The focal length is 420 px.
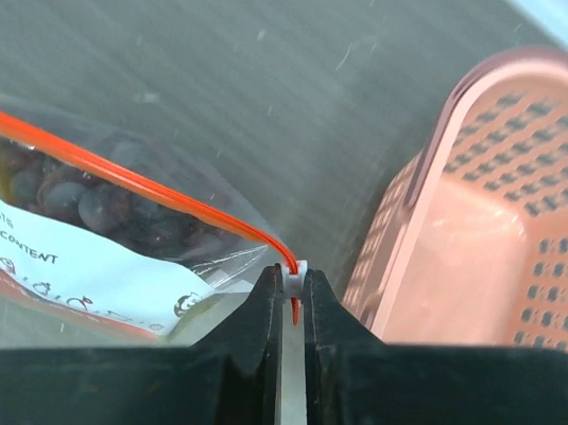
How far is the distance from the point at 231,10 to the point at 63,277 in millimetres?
330

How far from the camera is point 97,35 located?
39.4 cm

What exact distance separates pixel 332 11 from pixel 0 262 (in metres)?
0.37

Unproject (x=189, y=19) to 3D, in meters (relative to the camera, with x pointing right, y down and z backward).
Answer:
(-0.090, -0.184, -0.405)

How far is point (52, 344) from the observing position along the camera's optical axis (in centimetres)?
35.2

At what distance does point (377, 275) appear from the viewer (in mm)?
227

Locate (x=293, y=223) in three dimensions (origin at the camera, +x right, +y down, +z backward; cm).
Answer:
(0.9, 1.0, -38.5)

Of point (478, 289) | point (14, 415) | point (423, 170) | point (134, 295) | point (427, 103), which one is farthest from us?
point (427, 103)

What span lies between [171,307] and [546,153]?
0.29 m

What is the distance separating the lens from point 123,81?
15.37 inches

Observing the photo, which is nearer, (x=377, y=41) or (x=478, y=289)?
(x=478, y=289)

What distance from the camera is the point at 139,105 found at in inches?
15.29

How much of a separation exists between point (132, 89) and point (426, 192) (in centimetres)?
29.1

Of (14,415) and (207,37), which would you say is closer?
(14,415)

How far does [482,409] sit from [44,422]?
33 mm

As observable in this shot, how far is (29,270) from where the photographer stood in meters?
0.17

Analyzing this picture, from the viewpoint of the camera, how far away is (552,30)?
1.459 feet

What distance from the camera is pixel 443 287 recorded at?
0.38 m

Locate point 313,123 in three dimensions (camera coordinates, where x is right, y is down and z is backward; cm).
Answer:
(2.9, -8.5, -40.1)

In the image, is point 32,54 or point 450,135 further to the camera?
point 32,54

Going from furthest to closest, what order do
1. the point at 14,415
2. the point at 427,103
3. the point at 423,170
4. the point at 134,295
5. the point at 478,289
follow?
the point at 427,103 > the point at 478,289 > the point at 423,170 > the point at 134,295 > the point at 14,415

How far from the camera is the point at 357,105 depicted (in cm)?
40.8

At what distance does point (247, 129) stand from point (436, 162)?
0.21 meters
